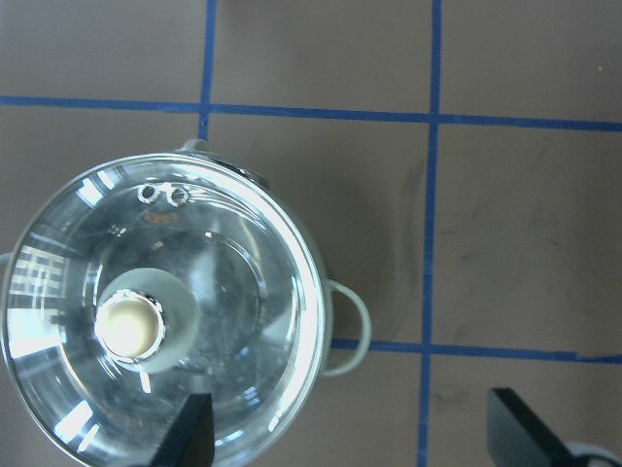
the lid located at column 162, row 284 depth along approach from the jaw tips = 14 cm.
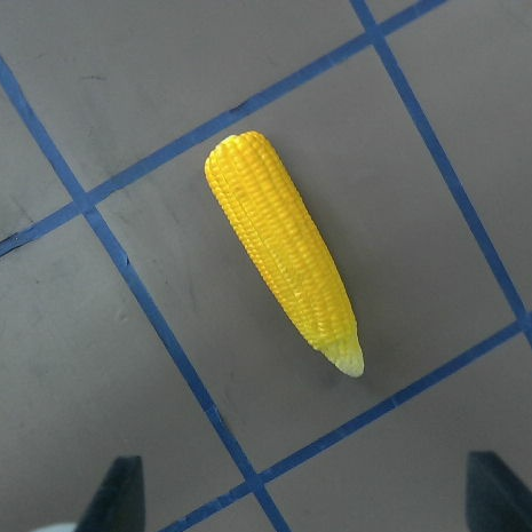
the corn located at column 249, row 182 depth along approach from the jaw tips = 19 cm.
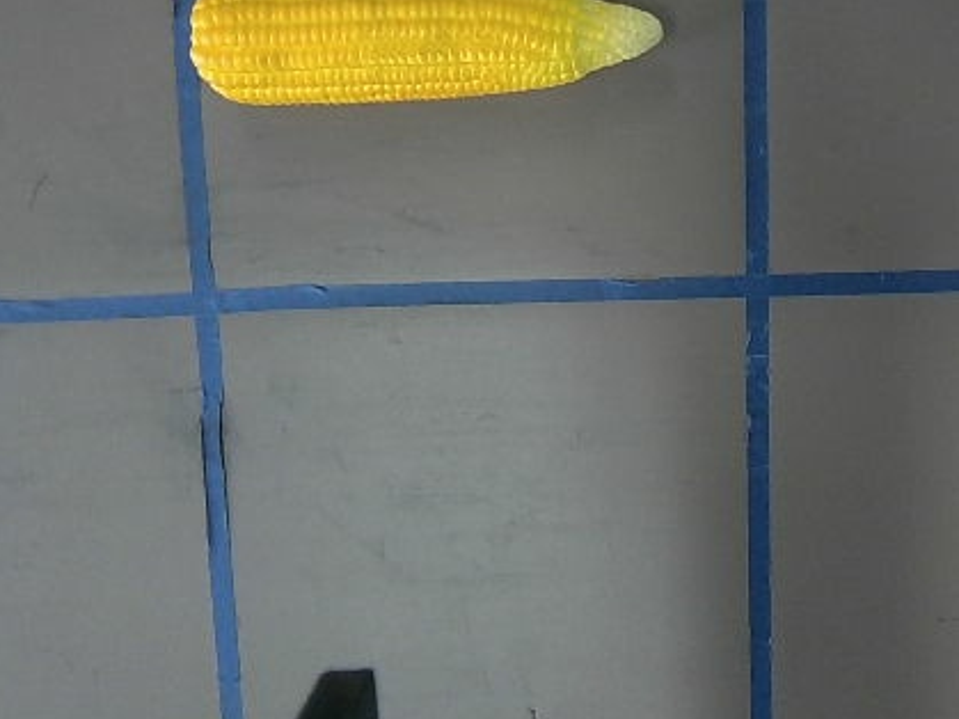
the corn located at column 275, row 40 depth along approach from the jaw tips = 26 cm.
